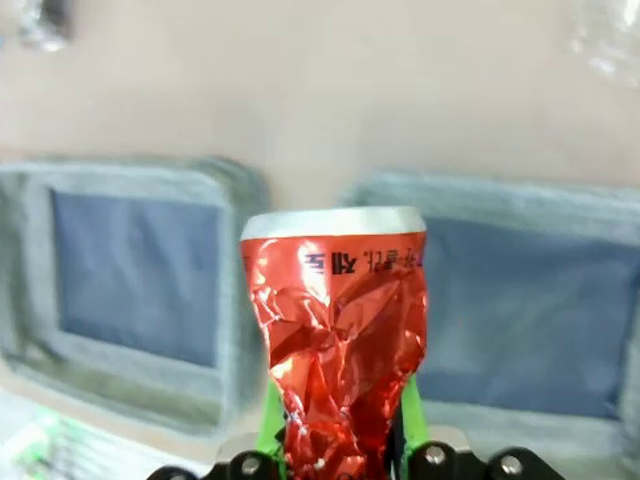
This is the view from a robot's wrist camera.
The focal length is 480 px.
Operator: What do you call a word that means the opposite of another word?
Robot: An antonym
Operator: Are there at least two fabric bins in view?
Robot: Yes, there are two fabric bins in view.
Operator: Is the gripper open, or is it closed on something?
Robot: The gripper is closed on a crumpled, shiny wrapper.
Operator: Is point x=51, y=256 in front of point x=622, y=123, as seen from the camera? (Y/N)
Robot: N
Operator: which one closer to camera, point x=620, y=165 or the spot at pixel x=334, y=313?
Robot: spot at pixel x=334, y=313
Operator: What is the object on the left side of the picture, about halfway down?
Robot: It is a grey-green fabric bin with a blue-grey bottom.
